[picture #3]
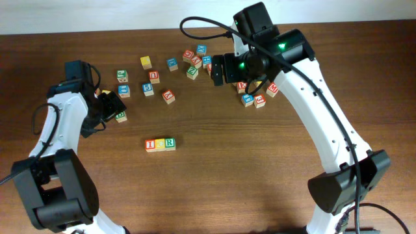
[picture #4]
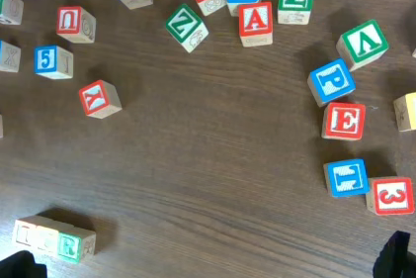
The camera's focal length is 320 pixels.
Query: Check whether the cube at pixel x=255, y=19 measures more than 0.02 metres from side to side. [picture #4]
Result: yes
